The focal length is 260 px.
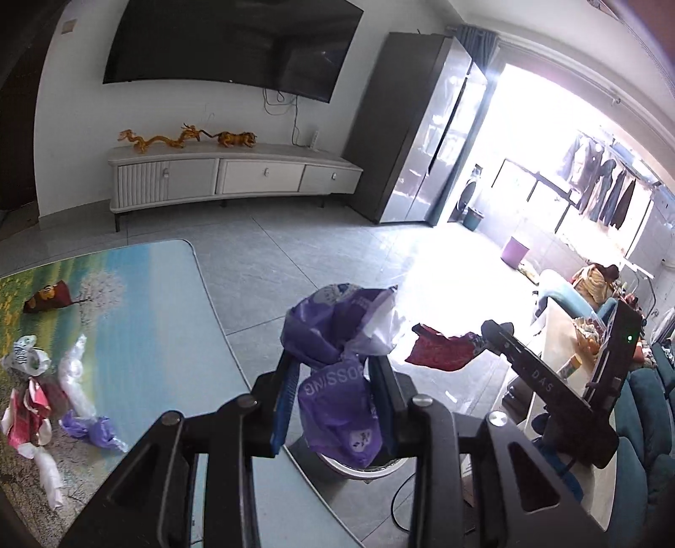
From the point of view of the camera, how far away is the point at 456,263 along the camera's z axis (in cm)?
211.6

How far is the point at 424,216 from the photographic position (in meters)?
2.573

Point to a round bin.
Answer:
(362,470)

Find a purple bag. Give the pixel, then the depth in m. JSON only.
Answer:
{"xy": [338, 366], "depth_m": 0.099}

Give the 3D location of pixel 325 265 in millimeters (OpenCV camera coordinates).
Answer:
(-44, -101, 1408)

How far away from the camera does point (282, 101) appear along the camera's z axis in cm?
146.6

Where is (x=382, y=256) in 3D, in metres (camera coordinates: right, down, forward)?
(0.327, -0.180, 1.707)

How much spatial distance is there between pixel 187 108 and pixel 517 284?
11.005 ft

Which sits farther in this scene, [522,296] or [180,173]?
[522,296]

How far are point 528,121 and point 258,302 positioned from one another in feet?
13.719

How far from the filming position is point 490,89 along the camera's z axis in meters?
1.695

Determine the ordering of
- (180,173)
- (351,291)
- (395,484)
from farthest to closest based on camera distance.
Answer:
(180,173), (395,484), (351,291)

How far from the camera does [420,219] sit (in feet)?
8.384

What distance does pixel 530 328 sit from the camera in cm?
120.1

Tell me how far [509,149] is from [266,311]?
417.4 cm

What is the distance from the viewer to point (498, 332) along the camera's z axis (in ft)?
0.589

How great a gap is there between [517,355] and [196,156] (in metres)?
1.503

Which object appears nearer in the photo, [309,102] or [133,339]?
[133,339]

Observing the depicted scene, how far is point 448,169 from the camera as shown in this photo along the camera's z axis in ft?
7.397
